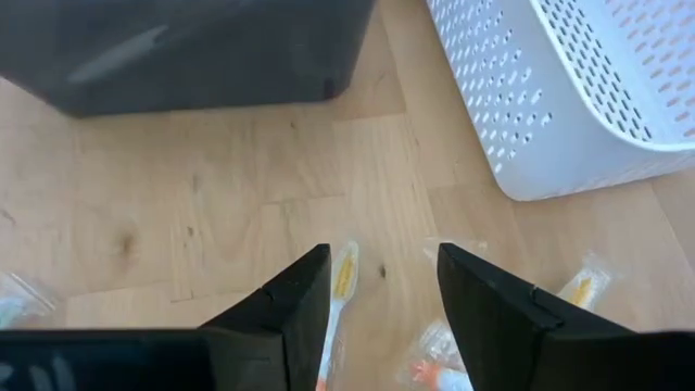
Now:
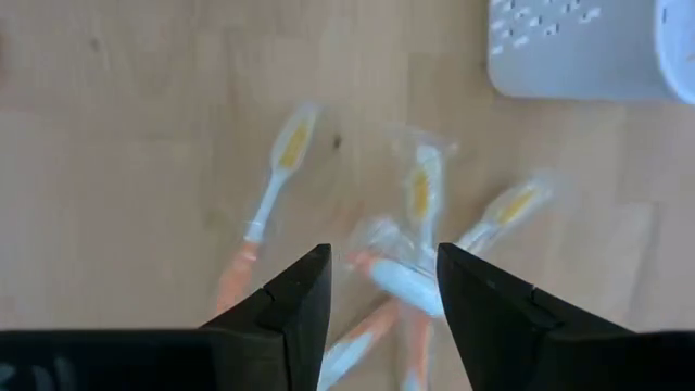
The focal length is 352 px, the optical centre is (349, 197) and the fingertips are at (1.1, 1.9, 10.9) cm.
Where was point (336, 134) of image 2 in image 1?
[380, 266]
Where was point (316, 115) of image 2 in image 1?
[359, 246]
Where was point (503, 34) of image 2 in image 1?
[497, 154]
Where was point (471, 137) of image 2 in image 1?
[503, 240]
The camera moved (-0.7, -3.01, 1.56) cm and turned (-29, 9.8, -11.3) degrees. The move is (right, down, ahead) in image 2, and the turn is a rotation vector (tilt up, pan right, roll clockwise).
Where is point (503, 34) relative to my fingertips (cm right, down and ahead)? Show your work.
Match in image 1: (497, 154)
Lens distortion: small
Corrected for the turn = (497, 154) rotated by (29, -9.8, 11.3) degrees = (476, -16)
Shift in y = -16 − 34 = -50 px
Pixels from centre = -16 − 197 = -213 px
Depth = (focal length × move down − pixels from centre × move ahead) ÷ shift = (352 × (-3.01) − (-213) × 1.56) ÷ (-50) = (-1059.52 − (-332.28)) ÷ (-50) = -727.24 ÷ (-50) = 14.5 cm
Right of the camera = (x − centre x) × depth ÷ focal length = (503 − 349) × 14.5 ÷ 352 = 6.3 cm
Down from the camera = (y − centre y) × depth ÷ focal length = (34 − 197) × 14.5 ÷ 352 = -6.7 cm
From the fingertips = (right, down, depth) − fingertips = (6.3, -6.7, 14.5) − (1.1, 1.9, 10.9) = (5.2, -8.6, 3.6) cm
Is that point where the fingertips would close? no
